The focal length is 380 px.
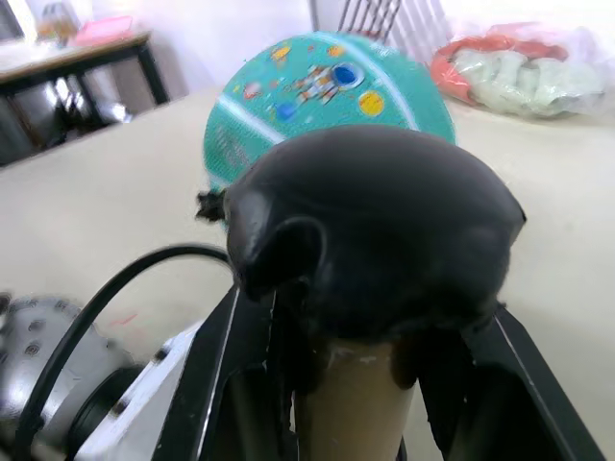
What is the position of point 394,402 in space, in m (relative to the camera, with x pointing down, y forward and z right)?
(0.034, 0.074, 0.017)

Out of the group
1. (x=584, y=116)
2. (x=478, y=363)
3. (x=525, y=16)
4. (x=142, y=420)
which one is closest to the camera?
(x=478, y=363)

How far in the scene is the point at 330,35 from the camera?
198 millimetres

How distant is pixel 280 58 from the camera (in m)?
0.199

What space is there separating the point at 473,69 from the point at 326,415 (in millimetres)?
513

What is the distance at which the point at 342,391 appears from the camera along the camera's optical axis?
68 millimetres

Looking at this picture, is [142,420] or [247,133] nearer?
[142,420]

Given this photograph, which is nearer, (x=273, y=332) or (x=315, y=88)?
(x=273, y=332)

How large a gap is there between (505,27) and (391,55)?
54.7 cm

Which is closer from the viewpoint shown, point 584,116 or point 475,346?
point 475,346

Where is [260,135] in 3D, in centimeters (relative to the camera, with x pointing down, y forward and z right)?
(-4.7, 19.4, -2.4)

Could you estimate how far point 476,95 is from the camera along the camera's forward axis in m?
0.470

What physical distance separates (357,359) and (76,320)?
13.2cm

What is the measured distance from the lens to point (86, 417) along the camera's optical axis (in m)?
0.158

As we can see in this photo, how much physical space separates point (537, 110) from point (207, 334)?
18.75 inches

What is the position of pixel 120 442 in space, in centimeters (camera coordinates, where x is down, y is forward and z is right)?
(7.7, 13.5, -6.8)

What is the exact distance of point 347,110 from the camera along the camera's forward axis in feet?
0.599

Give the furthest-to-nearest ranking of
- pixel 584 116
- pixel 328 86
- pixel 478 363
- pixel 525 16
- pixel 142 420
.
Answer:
pixel 525 16
pixel 584 116
pixel 328 86
pixel 142 420
pixel 478 363

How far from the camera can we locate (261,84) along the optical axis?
0.198 meters

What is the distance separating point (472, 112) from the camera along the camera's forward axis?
0.490 metres

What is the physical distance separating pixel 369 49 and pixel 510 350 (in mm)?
176

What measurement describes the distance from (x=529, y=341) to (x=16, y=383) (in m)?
0.192

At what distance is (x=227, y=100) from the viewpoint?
209 mm
